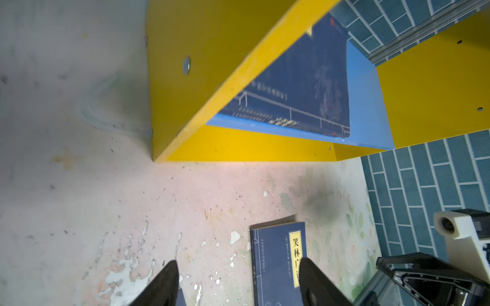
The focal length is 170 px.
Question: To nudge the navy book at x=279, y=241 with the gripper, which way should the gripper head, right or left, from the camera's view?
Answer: Right.

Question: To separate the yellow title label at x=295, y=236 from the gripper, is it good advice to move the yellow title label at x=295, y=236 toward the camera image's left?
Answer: No.

